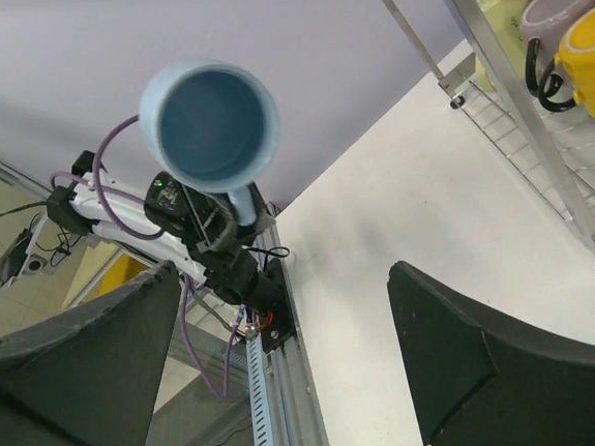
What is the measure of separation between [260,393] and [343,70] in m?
0.64

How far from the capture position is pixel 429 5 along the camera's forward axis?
0.81m

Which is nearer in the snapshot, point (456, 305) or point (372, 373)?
point (456, 305)

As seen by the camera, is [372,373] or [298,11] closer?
[372,373]

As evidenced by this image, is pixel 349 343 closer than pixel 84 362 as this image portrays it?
No

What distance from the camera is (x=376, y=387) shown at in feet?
1.60

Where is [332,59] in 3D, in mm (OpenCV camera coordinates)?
(72, -338, 828)

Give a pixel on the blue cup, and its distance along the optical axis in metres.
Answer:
(209,124), 0.319 metres

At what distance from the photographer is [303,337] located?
629 mm

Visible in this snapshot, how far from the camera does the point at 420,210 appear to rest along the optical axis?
602mm

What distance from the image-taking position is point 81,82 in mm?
760

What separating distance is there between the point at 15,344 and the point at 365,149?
0.78m

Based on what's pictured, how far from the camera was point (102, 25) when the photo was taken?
715 millimetres

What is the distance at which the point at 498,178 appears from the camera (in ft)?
1.75

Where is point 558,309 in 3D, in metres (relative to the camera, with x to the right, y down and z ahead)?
(0.252, 0.084, 0.393)

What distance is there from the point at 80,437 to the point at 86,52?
828 millimetres

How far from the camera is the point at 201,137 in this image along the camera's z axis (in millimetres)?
320

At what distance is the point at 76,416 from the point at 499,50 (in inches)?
10.24
